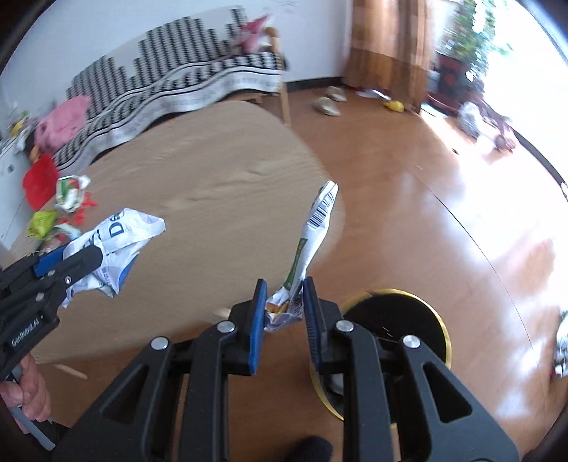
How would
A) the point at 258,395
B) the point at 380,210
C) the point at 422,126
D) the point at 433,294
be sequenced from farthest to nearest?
the point at 422,126 → the point at 380,210 → the point at 433,294 → the point at 258,395

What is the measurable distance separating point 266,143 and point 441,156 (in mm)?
1191

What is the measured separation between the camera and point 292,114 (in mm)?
1352

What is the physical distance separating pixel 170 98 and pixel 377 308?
1133mm

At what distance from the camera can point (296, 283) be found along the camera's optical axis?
0.398 feet

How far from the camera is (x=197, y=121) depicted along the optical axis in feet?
1.37

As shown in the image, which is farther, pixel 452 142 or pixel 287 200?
pixel 452 142

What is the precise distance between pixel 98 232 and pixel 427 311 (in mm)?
456

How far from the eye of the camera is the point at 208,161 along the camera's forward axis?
0.985 ft

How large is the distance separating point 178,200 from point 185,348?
0.751 feet

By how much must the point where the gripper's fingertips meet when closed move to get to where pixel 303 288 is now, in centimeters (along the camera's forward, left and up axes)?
(-1.8, -0.9, 0.7)

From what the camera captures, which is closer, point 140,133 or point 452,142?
point 140,133

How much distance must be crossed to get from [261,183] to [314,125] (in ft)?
3.80

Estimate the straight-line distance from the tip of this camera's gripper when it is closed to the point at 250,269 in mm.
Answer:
65

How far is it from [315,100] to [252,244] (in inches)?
66.99

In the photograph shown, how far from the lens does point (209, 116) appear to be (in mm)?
421

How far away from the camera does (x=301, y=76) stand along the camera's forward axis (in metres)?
1.60

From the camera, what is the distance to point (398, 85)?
1.26 meters

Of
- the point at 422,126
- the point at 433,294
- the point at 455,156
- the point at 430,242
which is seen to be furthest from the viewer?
the point at 422,126

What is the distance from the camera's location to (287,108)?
114.5 centimetres

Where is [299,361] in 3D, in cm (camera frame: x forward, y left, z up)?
(49.8, -3.7, -33.5)

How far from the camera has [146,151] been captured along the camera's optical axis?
1.222ft

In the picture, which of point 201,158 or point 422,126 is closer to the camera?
point 201,158

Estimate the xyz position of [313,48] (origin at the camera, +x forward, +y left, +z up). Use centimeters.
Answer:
(139.7, -25.3, 162.2)

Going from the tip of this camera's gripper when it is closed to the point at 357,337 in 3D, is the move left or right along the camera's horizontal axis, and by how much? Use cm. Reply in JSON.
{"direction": "right", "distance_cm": 2.5}

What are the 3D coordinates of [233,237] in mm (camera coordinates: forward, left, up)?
(209, 50, -5)

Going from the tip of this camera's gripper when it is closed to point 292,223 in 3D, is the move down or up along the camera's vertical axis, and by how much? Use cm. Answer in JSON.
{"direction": "up", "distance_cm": 4.6}
